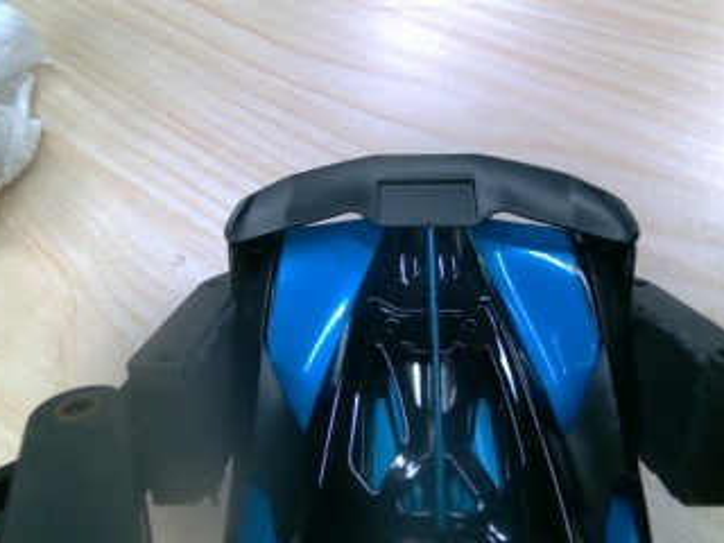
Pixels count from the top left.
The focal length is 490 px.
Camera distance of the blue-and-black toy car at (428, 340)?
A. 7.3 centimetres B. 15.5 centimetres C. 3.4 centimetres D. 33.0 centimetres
A
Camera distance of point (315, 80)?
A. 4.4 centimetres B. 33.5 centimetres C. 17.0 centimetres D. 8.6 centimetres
C
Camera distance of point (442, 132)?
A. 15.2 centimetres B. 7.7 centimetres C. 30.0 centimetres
A
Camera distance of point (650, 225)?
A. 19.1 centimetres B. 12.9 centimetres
B
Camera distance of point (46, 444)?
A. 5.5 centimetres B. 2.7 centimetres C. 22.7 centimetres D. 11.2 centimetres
A
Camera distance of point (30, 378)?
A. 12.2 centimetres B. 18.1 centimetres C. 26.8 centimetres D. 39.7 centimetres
A
